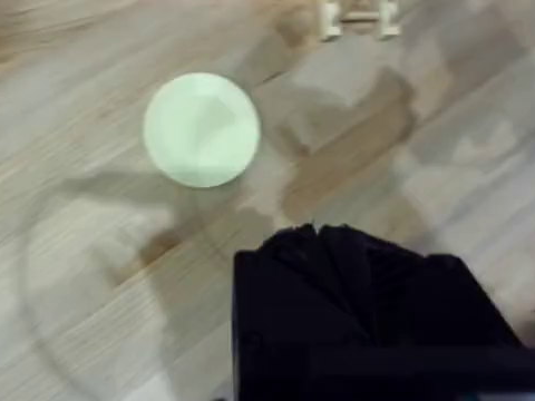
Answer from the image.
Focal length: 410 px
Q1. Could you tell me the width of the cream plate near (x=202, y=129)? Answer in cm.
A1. ~11.9 centimeters

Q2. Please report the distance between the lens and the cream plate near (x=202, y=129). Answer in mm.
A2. ~408 millimeters

